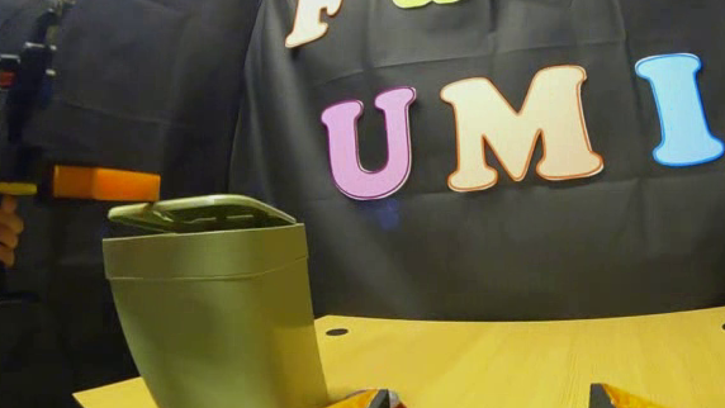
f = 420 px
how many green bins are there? just one
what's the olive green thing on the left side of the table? it's a plastic bin with a lid.
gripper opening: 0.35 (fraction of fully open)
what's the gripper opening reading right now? 0.35 of fully open
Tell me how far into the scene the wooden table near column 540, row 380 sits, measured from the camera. 0.463 meters
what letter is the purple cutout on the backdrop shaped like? the letter u
